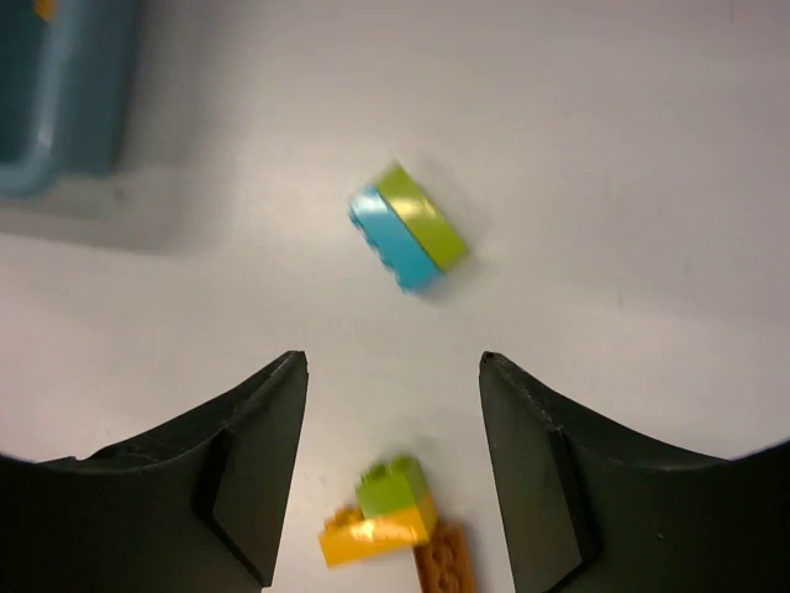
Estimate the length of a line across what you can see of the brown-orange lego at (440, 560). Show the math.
Physical size ~ 3.1 cm
Endpoints: (416, 566), (468, 554)
Size in pixels = sqrt((468 - 416)**2 + (566 - 554)**2) = 53 px
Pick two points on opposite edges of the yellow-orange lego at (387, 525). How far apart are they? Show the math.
Physical size ~ 6.8 cm
Endpoints: (319, 541), (436, 514)
Size in pixels = sqrt((436 - 319)**2 + (541 - 514)**2) = 120 px
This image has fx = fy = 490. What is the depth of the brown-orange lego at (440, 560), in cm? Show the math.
Depth = focal length * physical size / size in pixels = 490 * 3.1 / 53 = 28.7 cm
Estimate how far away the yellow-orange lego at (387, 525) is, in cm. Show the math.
Depth = focal length * physical size / size in pixels = 490 * 6.8 / 120 = 27.8 cm
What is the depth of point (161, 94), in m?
0.359
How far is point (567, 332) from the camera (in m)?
0.277
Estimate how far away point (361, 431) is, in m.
0.305
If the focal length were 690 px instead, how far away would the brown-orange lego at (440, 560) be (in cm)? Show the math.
Depth = focal length * physical size / size in pixels = 690 * 3.1 / 53 = 40.4 cm
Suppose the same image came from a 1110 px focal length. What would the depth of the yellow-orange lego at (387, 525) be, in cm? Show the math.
Depth = focal length * physical size / size in pixels = 1110 * 6.8 / 120 = 62.9 cm
